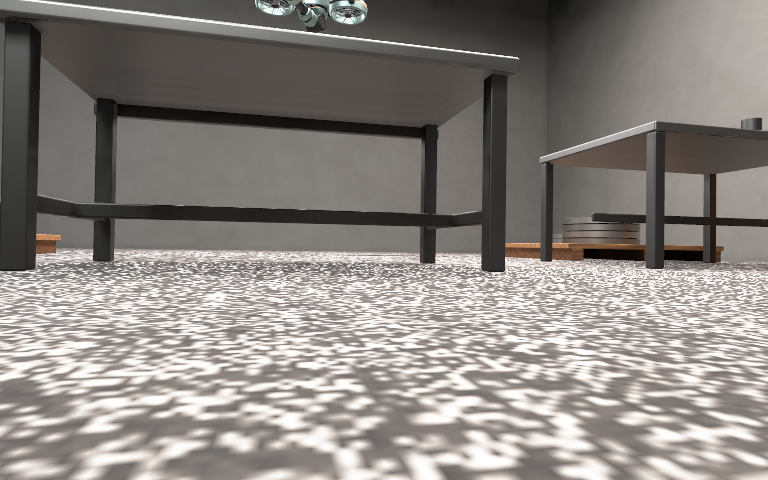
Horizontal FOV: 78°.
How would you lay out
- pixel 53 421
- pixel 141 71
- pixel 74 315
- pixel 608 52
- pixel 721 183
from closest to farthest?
pixel 53 421 → pixel 74 315 → pixel 141 71 → pixel 721 183 → pixel 608 52

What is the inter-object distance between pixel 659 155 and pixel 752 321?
1.90 m

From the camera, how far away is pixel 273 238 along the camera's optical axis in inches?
257.62

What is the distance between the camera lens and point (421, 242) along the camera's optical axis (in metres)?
2.52

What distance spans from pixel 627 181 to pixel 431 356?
6.25 m

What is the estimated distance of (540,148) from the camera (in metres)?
7.54

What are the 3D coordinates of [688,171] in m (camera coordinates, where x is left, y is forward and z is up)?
(-2.195, 3.400, 0.494)

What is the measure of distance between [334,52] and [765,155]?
8.879 ft

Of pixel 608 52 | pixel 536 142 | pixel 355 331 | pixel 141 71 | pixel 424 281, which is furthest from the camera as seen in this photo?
pixel 536 142

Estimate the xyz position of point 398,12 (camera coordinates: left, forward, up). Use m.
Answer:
(-0.215, 6.995, 3.374)

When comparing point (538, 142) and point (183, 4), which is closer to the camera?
point (183, 4)

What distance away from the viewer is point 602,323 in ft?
1.94

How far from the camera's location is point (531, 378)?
0.34 meters

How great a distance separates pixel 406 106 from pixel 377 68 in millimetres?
483

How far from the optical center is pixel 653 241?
2257mm

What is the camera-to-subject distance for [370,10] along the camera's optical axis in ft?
22.62

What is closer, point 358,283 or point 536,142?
point 358,283

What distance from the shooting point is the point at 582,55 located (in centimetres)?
673.1

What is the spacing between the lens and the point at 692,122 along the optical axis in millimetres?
4953

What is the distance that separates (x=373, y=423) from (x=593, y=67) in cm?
731.5

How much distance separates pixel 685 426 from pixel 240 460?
0.23 meters

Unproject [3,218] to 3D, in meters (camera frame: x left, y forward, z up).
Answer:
(1.114, 1.381, 0.063)
